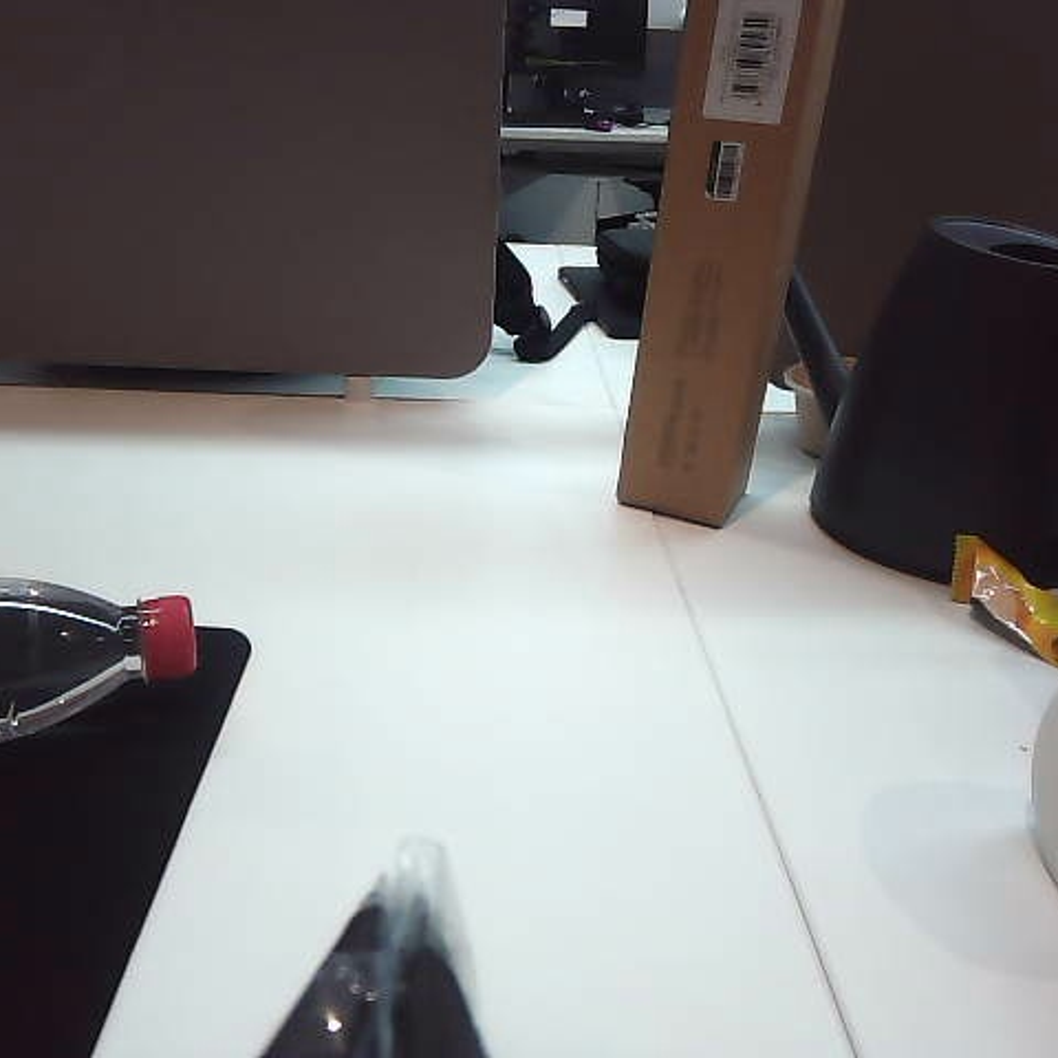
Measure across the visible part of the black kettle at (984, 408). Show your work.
True size: about 16.8 cm
Endpoints: (984, 221), (984, 536)
Size in pixels = 536 - 221 = 315 px
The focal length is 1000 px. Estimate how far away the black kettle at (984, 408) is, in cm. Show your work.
Distance = focal length * true size / size in pixels = 1000 * 16.8 / 315 = 53.3 cm
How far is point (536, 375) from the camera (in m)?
0.86
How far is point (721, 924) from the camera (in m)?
0.32
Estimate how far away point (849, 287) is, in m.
0.73
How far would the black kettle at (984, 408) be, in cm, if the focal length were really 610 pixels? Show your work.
Distance = focal length * true size / size in pixels = 610 * 16.8 / 315 = 32.5 cm
